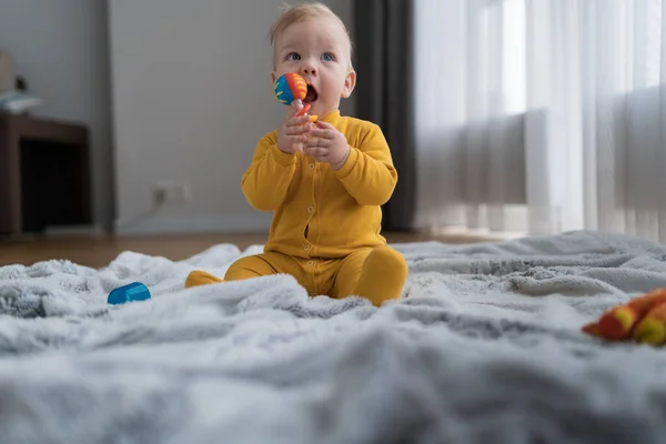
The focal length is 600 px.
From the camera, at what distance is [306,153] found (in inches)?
35.5

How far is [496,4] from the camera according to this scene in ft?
7.49

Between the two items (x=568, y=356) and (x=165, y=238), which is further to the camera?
(x=165, y=238)

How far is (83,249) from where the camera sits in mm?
2201

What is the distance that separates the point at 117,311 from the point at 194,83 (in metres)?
2.79

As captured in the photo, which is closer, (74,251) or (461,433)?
(461,433)

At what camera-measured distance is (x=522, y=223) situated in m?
2.29

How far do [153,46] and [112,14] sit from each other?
263 millimetres

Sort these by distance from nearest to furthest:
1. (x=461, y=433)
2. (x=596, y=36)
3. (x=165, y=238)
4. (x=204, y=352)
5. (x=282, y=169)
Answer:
(x=461, y=433) → (x=204, y=352) → (x=282, y=169) → (x=596, y=36) → (x=165, y=238)

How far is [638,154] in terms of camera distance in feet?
5.50

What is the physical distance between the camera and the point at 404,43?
9.18 feet

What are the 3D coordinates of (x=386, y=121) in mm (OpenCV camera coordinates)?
(266, -497, 2951)

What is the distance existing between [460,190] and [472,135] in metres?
0.25

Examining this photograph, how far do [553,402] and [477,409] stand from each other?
0.05 m

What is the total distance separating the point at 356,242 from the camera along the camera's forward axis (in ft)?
3.25

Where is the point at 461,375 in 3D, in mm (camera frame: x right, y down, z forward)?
(97, 116, 451)

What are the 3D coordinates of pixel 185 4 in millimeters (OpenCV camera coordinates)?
(-802, -1183, 3254)

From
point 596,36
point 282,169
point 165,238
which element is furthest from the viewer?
point 165,238

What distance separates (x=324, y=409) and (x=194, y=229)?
293 centimetres

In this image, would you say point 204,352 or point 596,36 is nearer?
point 204,352

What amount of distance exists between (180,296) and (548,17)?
1.79m

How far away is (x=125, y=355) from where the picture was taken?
52 centimetres

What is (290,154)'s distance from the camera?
928 millimetres
